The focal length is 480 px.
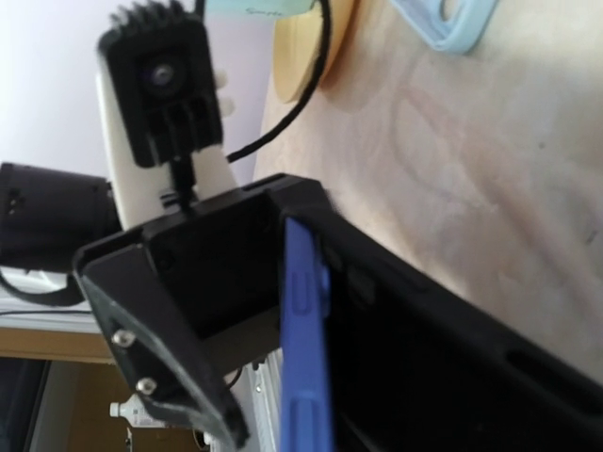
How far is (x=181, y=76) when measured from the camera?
6.08 inches

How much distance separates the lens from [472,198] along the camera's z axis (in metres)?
0.183

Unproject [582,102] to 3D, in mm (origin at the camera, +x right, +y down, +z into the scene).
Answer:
(85, -37, 128)

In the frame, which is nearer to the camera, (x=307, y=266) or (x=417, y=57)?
(x=307, y=266)

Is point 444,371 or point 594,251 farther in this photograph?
point 594,251

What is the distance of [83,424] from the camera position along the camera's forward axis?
16.044 ft

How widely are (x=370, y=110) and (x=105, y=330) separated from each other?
0.661ft

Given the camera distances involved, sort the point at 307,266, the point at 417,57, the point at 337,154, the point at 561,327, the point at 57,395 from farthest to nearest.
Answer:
1. the point at 57,395
2. the point at 337,154
3. the point at 417,57
4. the point at 561,327
5. the point at 307,266

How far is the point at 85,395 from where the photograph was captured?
5101mm

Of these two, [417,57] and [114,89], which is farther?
[417,57]

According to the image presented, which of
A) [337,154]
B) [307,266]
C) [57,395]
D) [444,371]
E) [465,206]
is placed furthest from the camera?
[57,395]

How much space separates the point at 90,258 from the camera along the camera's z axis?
0.555 ft

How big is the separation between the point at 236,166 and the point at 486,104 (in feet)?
1.981

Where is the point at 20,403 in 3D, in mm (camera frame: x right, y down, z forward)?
(-2811, 1799, 4317)

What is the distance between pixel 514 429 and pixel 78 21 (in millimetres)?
689

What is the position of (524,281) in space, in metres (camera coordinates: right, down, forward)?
(0.076, 0.018, 0.151)

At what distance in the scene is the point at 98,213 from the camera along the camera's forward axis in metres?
0.234

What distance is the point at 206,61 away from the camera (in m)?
0.155

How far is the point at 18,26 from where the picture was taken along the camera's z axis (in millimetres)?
576

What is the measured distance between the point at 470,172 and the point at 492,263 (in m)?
0.039

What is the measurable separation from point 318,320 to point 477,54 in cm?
14.5

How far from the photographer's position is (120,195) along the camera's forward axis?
0.634ft

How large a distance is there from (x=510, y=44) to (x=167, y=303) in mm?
149
